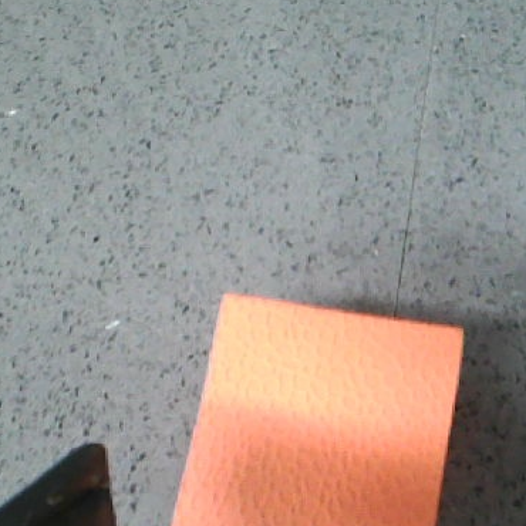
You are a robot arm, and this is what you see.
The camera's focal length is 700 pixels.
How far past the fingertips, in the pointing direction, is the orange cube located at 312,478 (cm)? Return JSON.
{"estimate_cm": 3.6}
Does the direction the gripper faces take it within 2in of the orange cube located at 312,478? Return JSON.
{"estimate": true}
